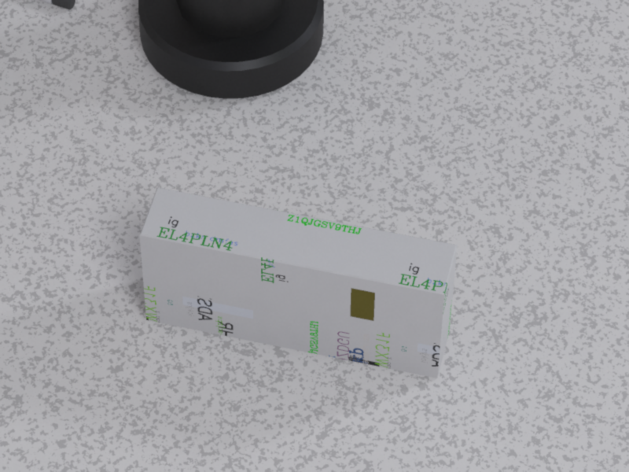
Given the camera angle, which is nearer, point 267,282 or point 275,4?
point 267,282

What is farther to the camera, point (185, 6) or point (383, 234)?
point (185, 6)

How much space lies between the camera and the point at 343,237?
139.8cm

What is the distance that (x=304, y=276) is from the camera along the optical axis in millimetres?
1392

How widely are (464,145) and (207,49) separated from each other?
178 mm

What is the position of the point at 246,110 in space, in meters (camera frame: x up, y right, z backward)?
(0.082, -0.044, -1.571)

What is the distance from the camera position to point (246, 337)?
57.24 inches

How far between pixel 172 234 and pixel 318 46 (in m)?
0.25

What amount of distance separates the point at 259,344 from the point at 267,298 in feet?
0.16

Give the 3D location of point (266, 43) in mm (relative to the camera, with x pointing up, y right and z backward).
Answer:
(125, -31, -1560)

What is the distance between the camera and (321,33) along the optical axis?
1.59 meters

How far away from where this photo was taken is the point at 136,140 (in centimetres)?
155.4

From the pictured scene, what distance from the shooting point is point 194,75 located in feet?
5.12

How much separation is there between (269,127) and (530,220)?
18.2 cm

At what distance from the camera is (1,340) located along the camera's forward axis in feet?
4.77

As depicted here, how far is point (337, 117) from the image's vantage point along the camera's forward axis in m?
1.57
